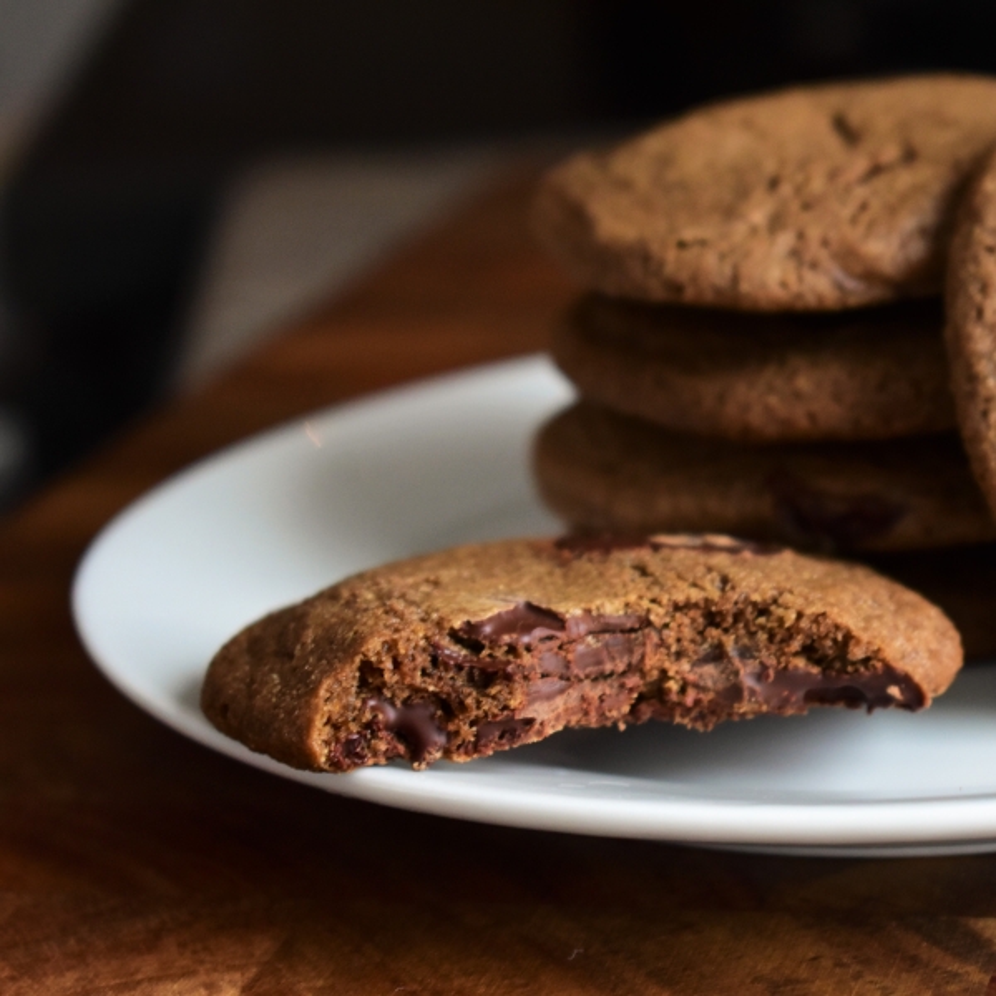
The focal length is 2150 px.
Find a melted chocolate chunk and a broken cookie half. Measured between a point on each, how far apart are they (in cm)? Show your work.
Melted chocolate chunk: at (832, 689), depth ~ 21.3 cm
Broken cookie half: at (568, 648), depth ~ 21.1 cm
Difference across the image ~ 2.6 cm
Depth difference = 21.3 - 21.1 = 0.2 cm
Distance = sqrt(difference across the image**2 + depth difference**2) = sqrt(2.6**2 + 0.2**2) = 2.6 cm
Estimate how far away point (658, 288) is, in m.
0.24
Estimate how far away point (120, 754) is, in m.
0.24
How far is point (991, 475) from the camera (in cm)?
22.4
